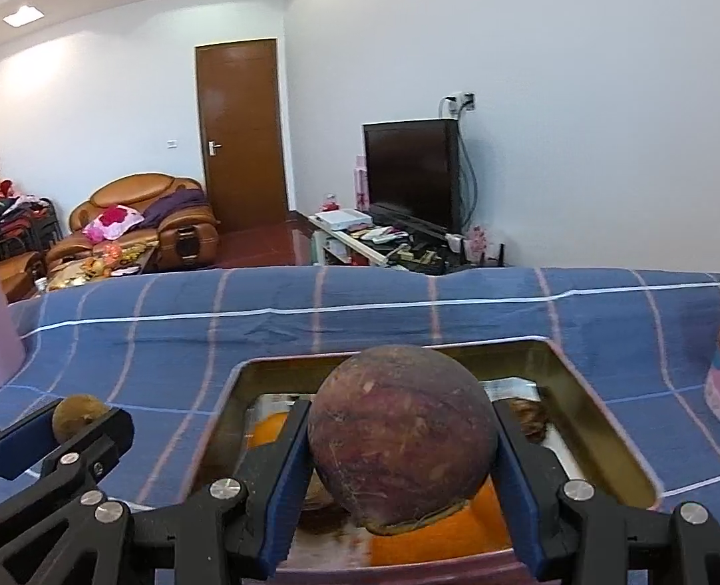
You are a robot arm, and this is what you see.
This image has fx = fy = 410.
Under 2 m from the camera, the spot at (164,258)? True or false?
false
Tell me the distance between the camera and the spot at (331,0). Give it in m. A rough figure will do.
2.53
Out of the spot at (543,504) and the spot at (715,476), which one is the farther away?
spot at (715,476)
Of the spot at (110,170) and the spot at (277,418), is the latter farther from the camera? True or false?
false
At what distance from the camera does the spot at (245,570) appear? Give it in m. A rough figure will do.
0.06
